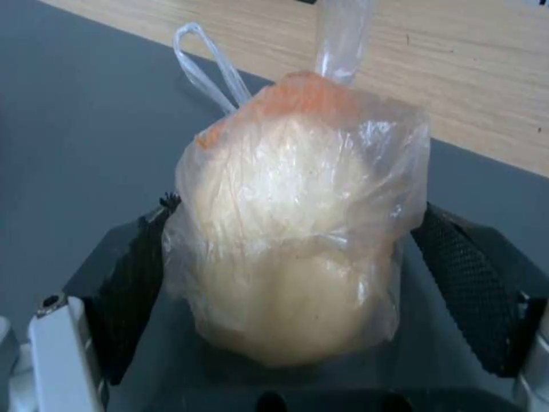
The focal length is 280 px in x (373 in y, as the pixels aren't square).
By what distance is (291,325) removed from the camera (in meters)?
0.089

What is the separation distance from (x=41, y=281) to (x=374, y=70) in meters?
0.211

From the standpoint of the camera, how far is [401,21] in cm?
25.0

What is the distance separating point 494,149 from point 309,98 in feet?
0.394

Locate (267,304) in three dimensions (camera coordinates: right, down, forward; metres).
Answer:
(-0.002, 0.024, 0.089)

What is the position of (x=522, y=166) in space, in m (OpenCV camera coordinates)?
(0.131, -0.015, 0.145)

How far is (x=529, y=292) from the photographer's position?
70 mm

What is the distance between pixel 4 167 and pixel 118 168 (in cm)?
5.9

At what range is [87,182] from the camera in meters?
0.135

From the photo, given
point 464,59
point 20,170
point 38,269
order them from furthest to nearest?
1. point 464,59
2. point 20,170
3. point 38,269

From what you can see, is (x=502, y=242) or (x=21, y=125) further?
(x=21, y=125)

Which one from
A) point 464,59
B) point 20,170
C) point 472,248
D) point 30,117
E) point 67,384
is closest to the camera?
point 67,384

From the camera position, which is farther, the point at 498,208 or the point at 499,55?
the point at 499,55

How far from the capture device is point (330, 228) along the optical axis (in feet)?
0.293

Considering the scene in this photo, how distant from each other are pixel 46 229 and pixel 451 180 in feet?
0.624

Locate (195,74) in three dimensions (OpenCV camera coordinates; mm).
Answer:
(-55, -67, 189)

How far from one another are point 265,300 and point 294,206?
24 millimetres

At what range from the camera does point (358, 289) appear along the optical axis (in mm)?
89

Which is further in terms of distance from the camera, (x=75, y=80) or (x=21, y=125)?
(x=75, y=80)

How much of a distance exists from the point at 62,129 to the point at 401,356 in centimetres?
19.5

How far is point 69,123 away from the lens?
0.161 metres

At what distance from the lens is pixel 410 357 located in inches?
4.15

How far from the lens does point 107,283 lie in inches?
2.92
